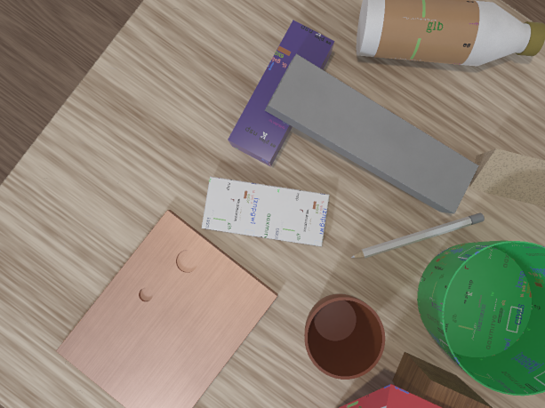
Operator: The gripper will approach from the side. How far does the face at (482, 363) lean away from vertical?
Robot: about 5 degrees
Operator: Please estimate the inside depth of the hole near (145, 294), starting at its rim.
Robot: about 4 mm
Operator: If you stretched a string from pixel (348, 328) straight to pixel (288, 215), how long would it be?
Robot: about 122 mm
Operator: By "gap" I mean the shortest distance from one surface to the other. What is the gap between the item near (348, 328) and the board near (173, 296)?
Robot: about 34 mm
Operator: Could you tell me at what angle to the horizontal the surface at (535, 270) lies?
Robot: about 85 degrees
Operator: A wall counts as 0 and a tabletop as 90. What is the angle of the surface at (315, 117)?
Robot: about 78 degrees
